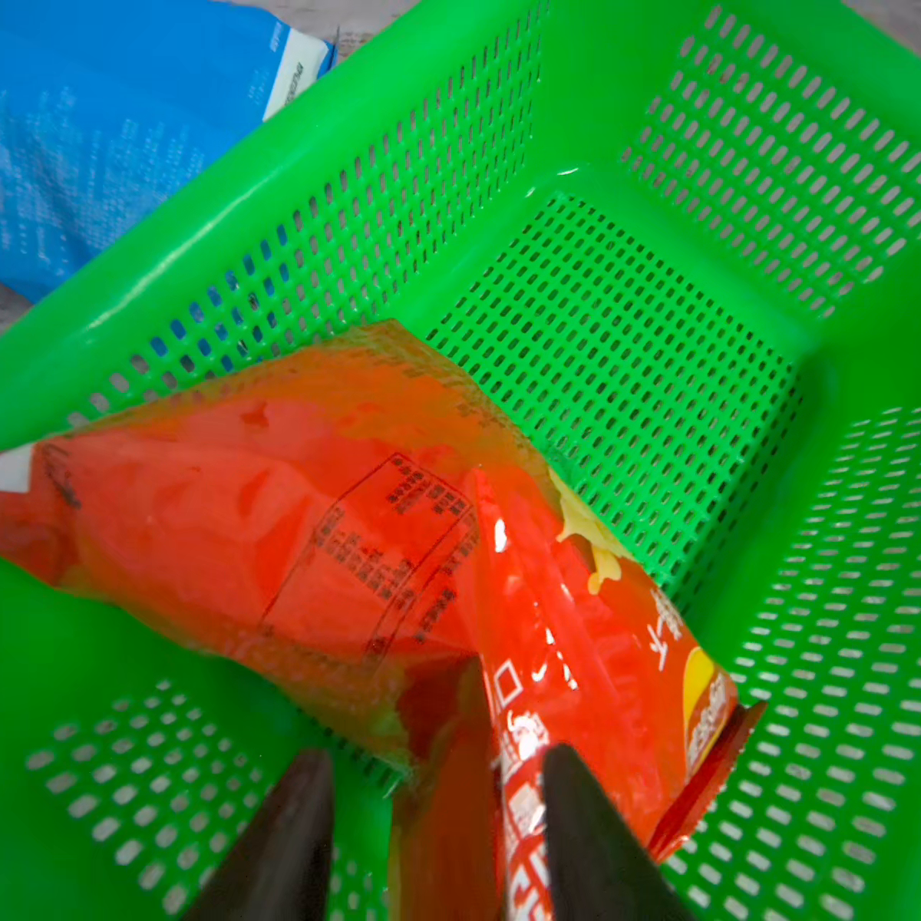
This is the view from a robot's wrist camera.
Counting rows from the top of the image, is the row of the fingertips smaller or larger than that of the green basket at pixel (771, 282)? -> The row number is larger for the fingertips.
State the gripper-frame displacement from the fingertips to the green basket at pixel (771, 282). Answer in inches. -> The move is 6.7 in to the right, 2.1 in up and 8.5 in forward.
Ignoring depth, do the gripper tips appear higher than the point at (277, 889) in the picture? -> Yes.
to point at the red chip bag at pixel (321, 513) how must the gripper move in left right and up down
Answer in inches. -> It needs 1.0 in to the left and 1.2 in up.
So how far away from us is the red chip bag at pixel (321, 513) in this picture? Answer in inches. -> About 4.4 in.
